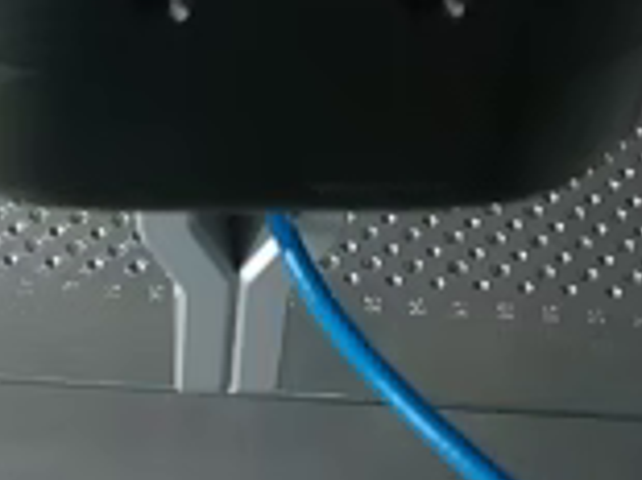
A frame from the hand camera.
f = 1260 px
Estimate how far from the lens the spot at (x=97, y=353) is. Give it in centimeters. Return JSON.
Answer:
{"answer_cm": 54.4}
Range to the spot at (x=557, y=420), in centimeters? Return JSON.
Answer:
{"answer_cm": 55.3}
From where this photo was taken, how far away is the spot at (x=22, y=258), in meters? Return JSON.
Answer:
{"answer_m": 0.577}
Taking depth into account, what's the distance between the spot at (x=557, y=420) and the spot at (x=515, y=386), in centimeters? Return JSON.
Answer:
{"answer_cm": 2.3}
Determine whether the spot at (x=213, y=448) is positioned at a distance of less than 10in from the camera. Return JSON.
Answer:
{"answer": false}
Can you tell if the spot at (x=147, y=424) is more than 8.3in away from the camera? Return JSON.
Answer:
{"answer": true}
